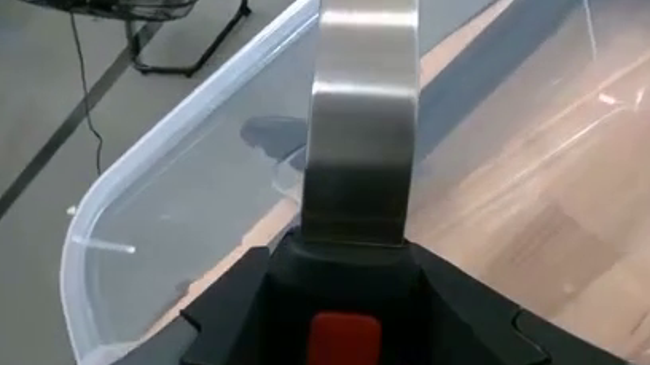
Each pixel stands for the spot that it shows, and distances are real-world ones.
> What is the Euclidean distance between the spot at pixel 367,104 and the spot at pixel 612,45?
21.8 centimetres
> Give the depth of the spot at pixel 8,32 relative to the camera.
205.9 centimetres
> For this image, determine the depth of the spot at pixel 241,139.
19.1 centimetres
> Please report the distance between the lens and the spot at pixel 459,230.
26.5 centimetres
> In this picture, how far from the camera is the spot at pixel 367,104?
8.9 centimetres
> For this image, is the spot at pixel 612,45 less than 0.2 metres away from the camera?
No
